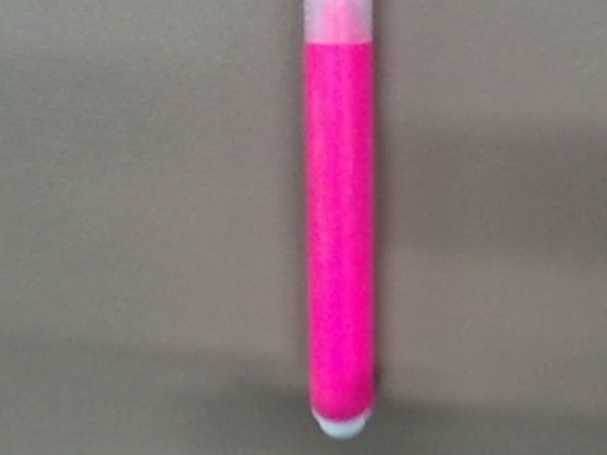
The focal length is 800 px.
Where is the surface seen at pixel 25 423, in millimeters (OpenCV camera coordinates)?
(-73, 51, 219)

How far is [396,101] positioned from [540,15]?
3.7cm

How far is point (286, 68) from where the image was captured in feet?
0.593

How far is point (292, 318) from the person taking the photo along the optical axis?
197 mm

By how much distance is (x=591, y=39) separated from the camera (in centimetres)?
16.7

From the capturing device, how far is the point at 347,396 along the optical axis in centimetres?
18.8

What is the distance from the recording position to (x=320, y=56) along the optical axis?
0.551ft

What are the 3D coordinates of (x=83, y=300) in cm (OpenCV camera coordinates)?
(-5.5, 1.8, 20.6)

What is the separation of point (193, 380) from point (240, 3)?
0.094m

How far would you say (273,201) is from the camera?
0.623 ft

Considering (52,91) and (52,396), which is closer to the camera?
(52,91)

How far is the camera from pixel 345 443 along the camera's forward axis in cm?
20.4

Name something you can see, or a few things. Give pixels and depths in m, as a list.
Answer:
- magenta pen (341, 238): 0.177 m

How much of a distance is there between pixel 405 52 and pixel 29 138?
0.302 feet

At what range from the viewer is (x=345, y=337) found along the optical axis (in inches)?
7.22

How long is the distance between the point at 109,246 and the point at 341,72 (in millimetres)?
74

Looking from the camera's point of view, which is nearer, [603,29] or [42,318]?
[603,29]

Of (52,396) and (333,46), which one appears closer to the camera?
(333,46)
